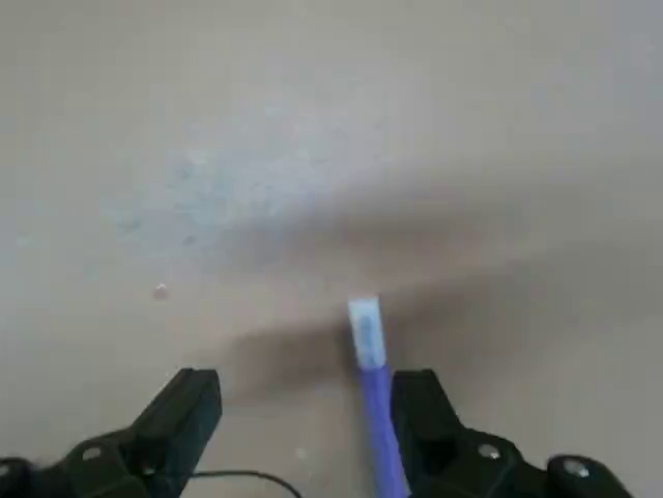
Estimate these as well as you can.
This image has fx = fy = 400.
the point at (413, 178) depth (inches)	8.1
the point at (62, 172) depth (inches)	8.4
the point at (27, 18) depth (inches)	8.0
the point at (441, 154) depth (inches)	8.0
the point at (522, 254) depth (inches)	8.3
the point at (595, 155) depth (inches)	7.9
